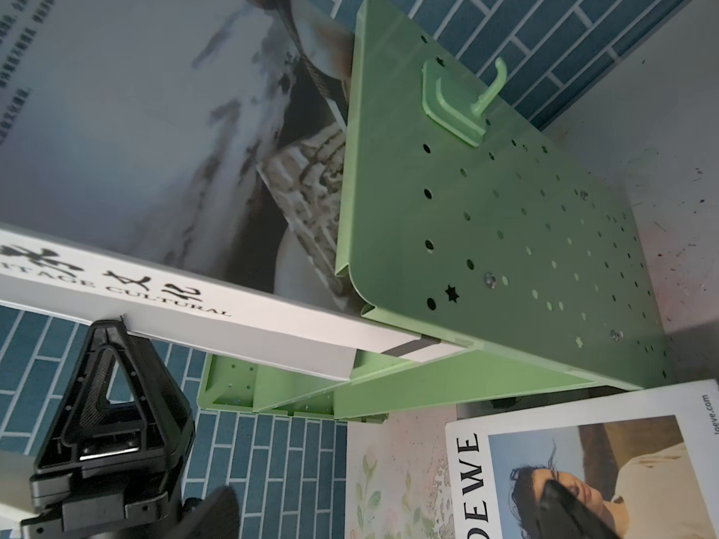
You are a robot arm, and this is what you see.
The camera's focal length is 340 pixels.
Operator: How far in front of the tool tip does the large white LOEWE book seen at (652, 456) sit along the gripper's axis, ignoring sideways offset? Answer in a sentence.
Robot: Projected onto the approach axis, the distance from the fingertips to the large white LOEWE book seen at (652, 456) comes to 12.5 centimeters.
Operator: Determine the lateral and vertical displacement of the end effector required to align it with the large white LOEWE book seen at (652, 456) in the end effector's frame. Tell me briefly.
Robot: Move 21.5 centimeters to the right and 13.0 centimeters down.
